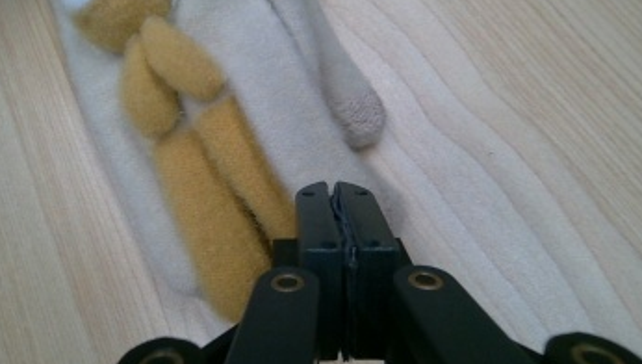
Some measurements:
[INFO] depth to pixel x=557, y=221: 5.7 in
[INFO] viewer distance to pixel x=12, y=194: 5.7 in
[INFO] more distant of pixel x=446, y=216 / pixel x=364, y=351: Pixel x=446, y=216
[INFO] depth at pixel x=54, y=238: 5.5 in
